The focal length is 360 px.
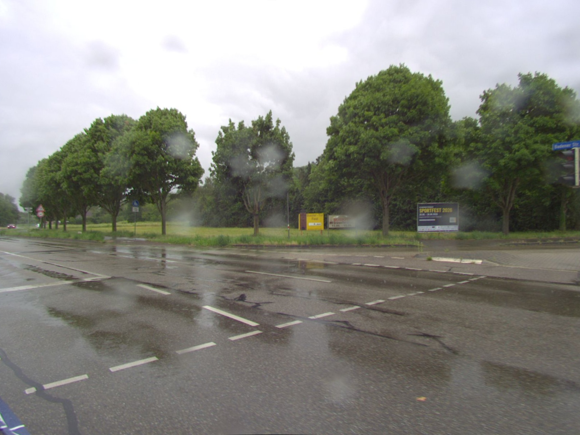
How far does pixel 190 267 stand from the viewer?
11.6 m

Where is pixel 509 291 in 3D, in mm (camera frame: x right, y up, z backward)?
(16229, -5315, -27595)

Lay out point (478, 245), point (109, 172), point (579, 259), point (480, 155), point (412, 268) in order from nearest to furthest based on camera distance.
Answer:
point (412, 268) < point (579, 259) < point (478, 245) < point (480, 155) < point (109, 172)

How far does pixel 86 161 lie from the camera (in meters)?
33.2

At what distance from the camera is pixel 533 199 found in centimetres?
3386

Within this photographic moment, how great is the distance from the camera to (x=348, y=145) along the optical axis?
2422 cm

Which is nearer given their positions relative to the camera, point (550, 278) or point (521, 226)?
point (550, 278)

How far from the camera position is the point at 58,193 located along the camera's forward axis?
1639 inches

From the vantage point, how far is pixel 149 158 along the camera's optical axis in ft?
93.6

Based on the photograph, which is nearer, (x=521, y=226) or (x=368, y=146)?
(x=368, y=146)

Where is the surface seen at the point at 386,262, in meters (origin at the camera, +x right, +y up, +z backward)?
(3.40, -1.53, -12.94)

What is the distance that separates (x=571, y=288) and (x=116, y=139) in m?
37.1

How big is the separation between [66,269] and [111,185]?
25204mm

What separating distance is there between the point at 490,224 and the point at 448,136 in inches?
787

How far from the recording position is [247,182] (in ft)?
88.8

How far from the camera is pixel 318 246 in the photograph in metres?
20.6

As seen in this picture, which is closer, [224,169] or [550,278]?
[550,278]

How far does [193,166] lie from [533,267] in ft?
85.7

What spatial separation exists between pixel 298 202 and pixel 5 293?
51.3 m

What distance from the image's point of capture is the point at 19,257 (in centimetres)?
1512

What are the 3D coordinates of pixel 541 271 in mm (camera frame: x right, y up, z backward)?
(6968, -1469, -10398)

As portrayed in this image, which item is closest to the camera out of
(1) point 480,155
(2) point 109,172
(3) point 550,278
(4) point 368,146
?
(3) point 550,278

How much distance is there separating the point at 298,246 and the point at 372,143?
781 centimetres
